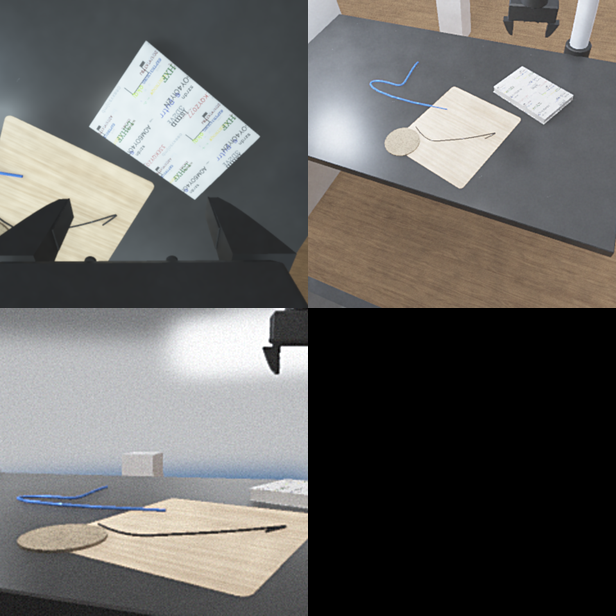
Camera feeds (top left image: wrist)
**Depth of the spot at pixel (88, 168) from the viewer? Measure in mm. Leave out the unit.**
373

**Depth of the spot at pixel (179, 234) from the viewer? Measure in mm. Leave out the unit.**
425

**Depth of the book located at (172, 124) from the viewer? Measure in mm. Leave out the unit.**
315

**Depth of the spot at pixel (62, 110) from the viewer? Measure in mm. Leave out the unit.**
334

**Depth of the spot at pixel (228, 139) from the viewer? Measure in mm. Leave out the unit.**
321

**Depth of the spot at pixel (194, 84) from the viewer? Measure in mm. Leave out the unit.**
292

